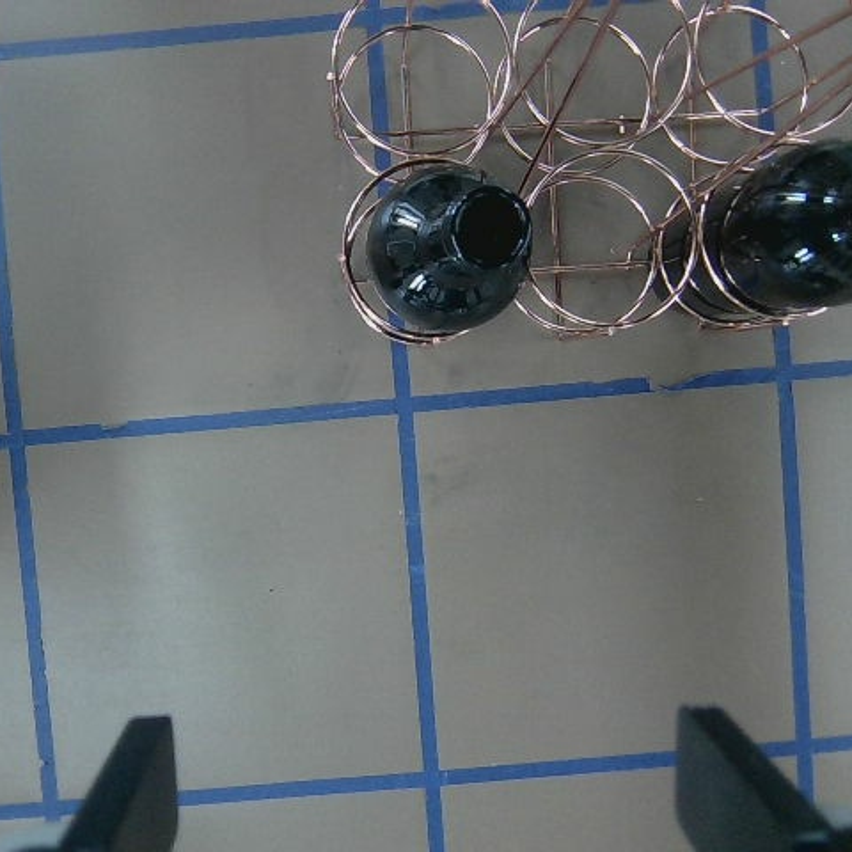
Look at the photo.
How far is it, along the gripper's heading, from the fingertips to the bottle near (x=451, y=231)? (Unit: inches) 4.4 inches
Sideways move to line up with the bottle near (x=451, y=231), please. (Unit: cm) right 1.7 centimeters
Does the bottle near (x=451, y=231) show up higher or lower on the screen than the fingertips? higher
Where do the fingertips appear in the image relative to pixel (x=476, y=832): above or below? above
